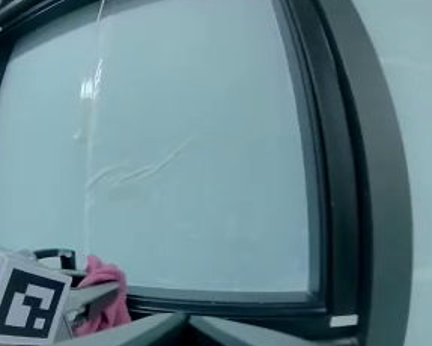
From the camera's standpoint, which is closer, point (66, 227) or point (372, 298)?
point (372, 298)

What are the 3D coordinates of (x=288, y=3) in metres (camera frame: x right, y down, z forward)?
(0.132, -0.297, 0.357)

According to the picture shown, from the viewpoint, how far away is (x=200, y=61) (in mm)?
428

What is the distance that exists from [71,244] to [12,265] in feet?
0.985

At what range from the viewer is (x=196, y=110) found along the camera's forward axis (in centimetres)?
40.2

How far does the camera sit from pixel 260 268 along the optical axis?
0.330m

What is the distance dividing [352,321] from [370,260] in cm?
7.6

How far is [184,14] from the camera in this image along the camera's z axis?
46.6cm

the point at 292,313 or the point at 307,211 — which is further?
the point at 307,211

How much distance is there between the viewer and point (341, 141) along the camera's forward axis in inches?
10.92

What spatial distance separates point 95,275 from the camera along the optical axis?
0.770 feet

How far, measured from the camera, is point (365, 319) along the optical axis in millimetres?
217

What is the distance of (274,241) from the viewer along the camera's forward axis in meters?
0.338

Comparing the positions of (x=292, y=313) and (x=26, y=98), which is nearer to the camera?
(x=292, y=313)

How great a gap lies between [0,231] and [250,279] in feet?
1.882

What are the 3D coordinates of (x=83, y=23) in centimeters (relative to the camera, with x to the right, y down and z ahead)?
(-34.1, -42.2, 50.9)

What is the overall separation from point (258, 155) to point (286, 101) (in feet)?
0.363
